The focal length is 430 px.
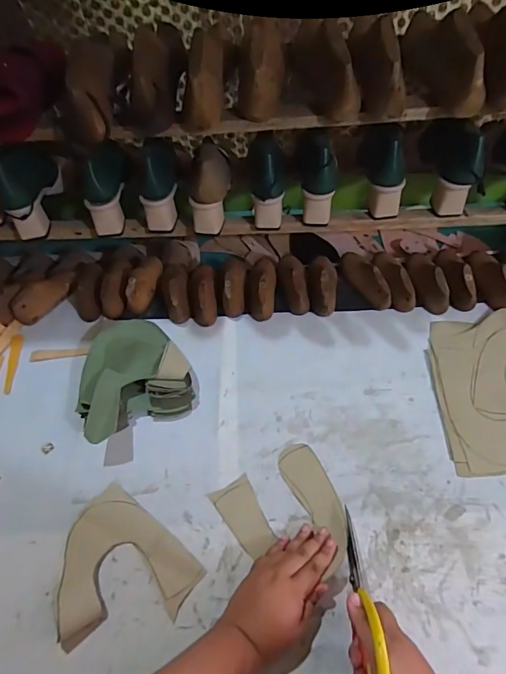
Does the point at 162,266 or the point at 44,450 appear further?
the point at 162,266

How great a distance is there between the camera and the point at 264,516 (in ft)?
1.881

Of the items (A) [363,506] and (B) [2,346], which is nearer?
(A) [363,506]

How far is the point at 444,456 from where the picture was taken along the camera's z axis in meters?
0.606

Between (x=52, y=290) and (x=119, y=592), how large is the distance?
53.6cm

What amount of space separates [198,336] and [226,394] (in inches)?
4.89

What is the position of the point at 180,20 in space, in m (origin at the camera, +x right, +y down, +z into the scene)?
(-0.131, -0.577, 0.778)

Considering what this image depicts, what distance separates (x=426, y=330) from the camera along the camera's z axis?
72.7cm

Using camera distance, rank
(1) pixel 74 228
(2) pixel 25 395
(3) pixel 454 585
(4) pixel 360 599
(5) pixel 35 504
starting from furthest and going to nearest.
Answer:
(1) pixel 74 228
(2) pixel 25 395
(5) pixel 35 504
(3) pixel 454 585
(4) pixel 360 599

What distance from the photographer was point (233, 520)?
0.576 metres

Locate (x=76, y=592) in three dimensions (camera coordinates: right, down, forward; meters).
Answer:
(-0.218, 0.314, 0.526)

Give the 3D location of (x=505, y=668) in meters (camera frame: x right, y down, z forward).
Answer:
(0.275, 0.361, 0.466)

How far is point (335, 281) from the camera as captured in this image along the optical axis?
0.777 meters

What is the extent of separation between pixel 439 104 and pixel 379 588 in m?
0.620

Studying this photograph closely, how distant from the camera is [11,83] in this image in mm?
556

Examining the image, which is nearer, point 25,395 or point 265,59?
point 265,59

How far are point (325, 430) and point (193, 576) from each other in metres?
0.267

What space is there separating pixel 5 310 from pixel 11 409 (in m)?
0.187

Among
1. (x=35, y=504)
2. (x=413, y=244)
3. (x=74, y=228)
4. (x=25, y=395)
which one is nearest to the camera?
(x=35, y=504)

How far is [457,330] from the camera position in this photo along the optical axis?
72.0 cm

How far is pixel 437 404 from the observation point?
649 millimetres

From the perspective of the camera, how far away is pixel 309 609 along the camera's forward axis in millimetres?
487

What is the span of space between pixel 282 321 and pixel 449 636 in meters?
0.490
